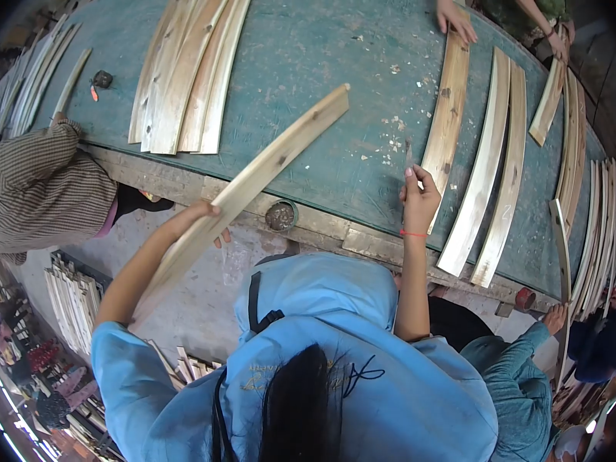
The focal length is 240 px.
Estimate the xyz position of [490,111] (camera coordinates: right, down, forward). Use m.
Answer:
(0.474, -0.310, 0.420)

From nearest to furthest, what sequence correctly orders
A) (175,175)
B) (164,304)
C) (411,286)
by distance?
1. (411,286)
2. (175,175)
3. (164,304)

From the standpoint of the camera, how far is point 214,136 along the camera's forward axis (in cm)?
46.6

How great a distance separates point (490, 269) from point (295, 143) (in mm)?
547

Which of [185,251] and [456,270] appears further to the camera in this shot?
[456,270]

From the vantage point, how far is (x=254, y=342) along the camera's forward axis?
293mm

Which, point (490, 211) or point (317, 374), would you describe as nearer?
point (317, 374)

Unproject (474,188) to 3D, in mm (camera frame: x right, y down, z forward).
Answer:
(383, -99, 445)

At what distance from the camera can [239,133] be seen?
49.1 centimetres

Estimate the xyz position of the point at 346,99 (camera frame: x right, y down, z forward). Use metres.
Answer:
(0.079, -0.273, 0.434)

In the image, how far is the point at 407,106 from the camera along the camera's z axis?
0.465 metres

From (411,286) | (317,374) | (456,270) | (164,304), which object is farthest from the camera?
(164,304)

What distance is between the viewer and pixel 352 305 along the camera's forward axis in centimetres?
37.7

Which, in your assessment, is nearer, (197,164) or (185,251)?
(185,251)

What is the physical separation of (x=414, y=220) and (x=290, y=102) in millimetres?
366

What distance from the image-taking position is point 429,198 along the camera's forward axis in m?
0.347

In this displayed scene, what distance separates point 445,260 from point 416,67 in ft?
1.556

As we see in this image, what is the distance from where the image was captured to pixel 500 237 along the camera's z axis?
454 millimetres

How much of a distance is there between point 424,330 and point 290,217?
1.121 feet

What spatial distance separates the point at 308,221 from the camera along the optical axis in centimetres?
50.7

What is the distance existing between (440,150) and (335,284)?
36.7 cm

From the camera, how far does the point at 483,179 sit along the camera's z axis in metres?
0.437

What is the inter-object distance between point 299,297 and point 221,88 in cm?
47.9
